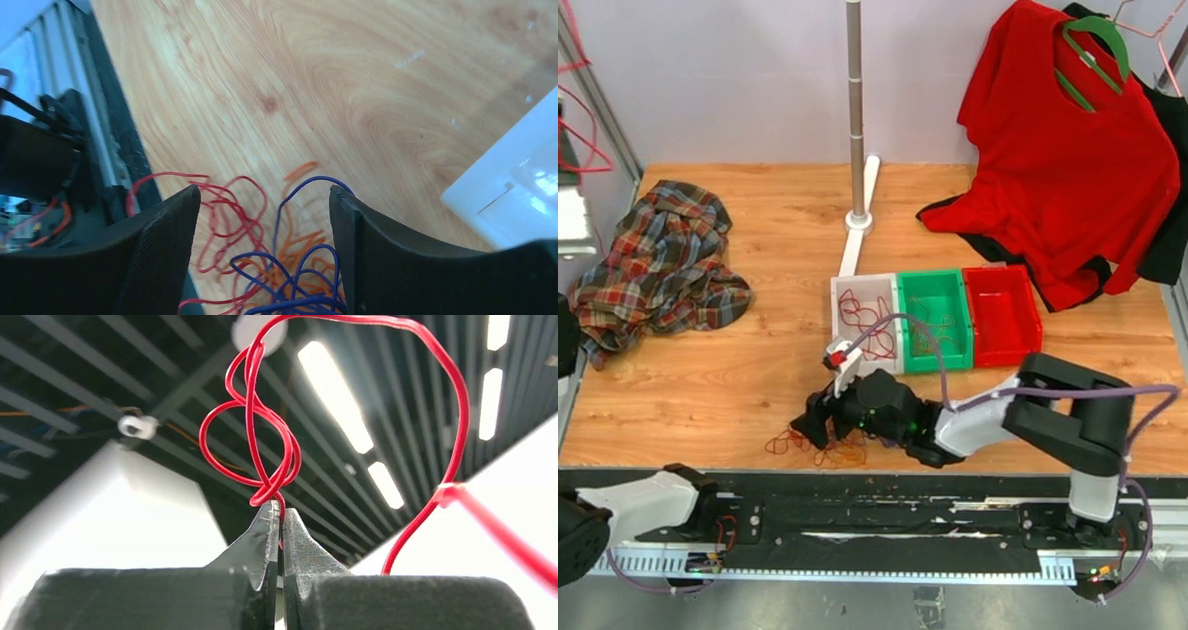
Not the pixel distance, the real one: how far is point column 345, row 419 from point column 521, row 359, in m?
About 1.8 meters
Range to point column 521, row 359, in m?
About 2.8 meters
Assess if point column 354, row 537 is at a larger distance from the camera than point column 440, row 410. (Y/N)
Y
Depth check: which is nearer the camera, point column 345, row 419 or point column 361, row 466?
Point column 345, row 419
